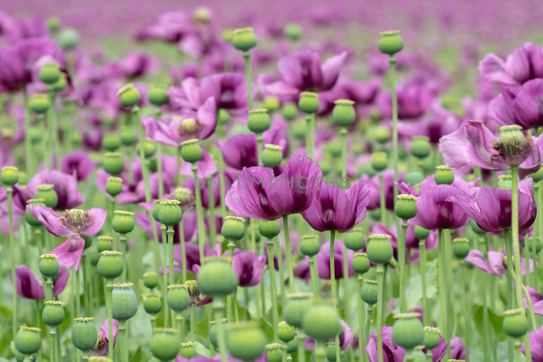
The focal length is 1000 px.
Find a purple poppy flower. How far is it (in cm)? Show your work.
Location: (275, 190)
Endpoints: (226, 203), (321, 177)
Apparent span = √((321 − 226)² + (203 − 177)²) = 98 px
Actual span ≈ 10.0 cm
Depth = focal length × actual span ÷ apparent span = 1000 × 10.0 ÷ 98 = 102.0 cm
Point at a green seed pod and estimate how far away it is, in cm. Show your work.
Location: (217, 278)
Endpoints: (197, 277), (237, 278)
Apparent span = √((237 − 197)² + (278 − 277)²) = 40 px
Actual span ≈ 3.3 cm
Depth = focal length × actual span ÷ apparent span = 1000 × 3.3 ÷ 40 = 82.5 cm
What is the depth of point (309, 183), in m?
1.014
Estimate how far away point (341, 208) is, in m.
1.039
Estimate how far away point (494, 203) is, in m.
1.020
